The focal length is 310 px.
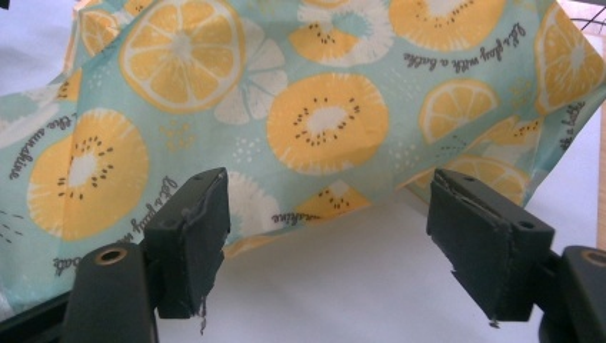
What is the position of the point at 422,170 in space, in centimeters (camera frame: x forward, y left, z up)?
(13.1, -5.1, 0.0)

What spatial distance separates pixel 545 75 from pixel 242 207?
14.2 centimetres

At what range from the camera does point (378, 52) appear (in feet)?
0.44

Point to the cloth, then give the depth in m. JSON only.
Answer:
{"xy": [286, 92], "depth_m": 0.134}

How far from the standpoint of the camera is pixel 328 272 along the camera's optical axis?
188 millimetres

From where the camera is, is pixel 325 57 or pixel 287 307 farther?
pixel 287 307

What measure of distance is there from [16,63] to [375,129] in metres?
0.40

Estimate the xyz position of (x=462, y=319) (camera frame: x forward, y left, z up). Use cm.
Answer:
(16.9, -8.8, -8.1)

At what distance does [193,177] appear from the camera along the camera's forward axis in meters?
0.09

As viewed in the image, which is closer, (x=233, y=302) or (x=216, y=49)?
(x=216, y=49)

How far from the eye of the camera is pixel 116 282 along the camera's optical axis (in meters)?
0.06

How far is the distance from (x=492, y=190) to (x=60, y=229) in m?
0.15

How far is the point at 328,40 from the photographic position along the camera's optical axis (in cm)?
13.7

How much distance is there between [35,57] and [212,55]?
12.91 inches

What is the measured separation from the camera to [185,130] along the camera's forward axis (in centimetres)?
12.7

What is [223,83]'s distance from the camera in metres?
0.13

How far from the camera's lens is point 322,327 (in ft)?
0.55
